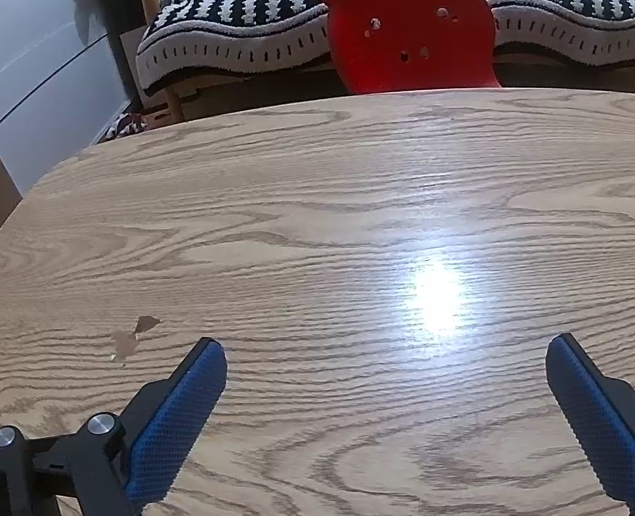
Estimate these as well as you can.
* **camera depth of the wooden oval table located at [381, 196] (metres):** 0.301
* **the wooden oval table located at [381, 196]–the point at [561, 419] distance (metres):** 0.204
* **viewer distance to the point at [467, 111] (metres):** 0.367
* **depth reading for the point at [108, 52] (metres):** 1.326
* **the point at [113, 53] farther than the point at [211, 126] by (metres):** 0.938
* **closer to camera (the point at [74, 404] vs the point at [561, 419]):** point at [561, 419]
